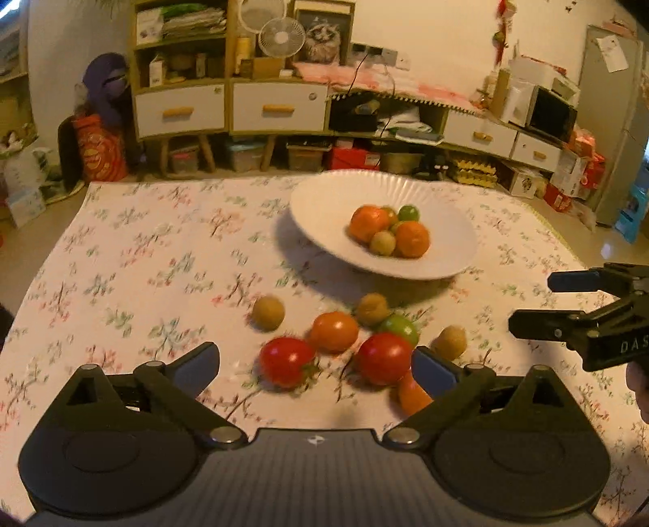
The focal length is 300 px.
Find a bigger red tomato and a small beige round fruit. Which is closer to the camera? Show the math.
Bigger red tomato: pixel (287, 357), depth ≈ 18.9 cm
Small beige round fruit: pixel (269, 311), depth ≈ 22.8 cm
Compare the depths: 18.9 < 22.8
Answer: bigger red tomato
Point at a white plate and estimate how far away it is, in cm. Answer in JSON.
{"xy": [325, 200], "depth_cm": 34.5}
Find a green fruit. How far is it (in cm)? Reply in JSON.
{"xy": [397, 324], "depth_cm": 22.4}
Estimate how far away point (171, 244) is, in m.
0.301
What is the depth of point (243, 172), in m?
1.203
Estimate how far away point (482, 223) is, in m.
0.398
